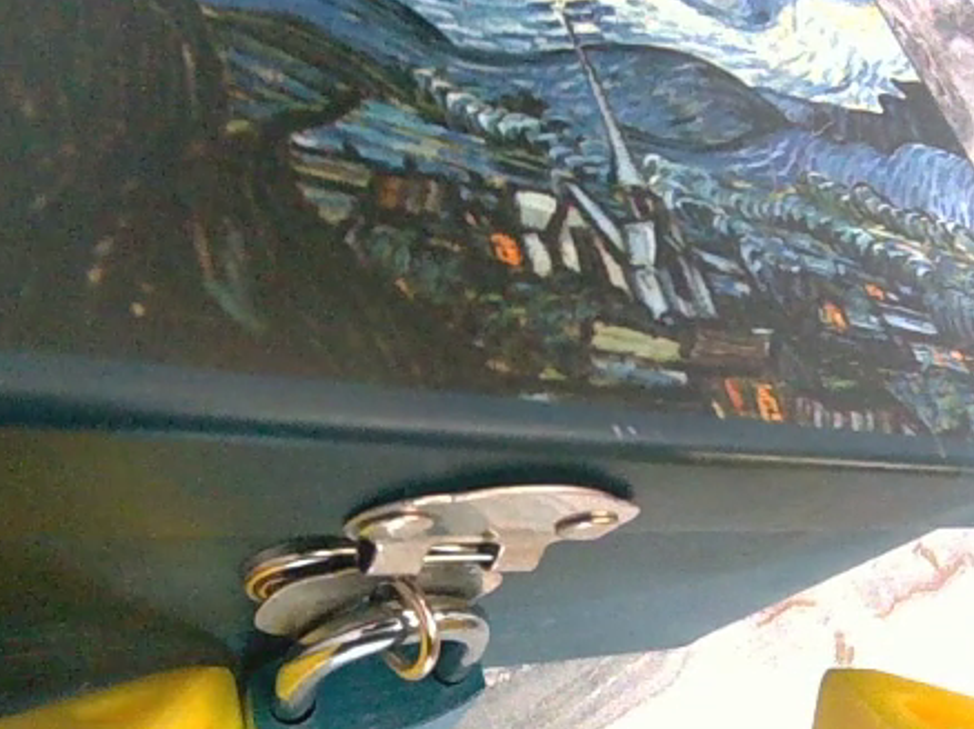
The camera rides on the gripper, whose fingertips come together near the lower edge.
Q1. What two moves in the plane perpendicular to the gripper's axis would put the TCP in line with the small teal-blue padlock located at 348,710 (cm)?
A1. 1.8 to the left, 0.3 up

